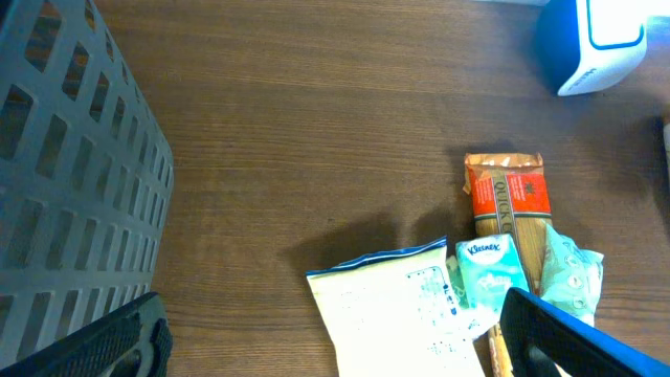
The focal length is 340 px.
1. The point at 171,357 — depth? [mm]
316 millimeters
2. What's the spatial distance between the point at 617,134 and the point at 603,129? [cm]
1.9 centimeters
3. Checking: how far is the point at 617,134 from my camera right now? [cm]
43.7 centimeters
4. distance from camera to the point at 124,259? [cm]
24.6 centimeters
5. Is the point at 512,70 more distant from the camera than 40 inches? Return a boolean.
False
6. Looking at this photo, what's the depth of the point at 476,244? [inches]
12.8 inches
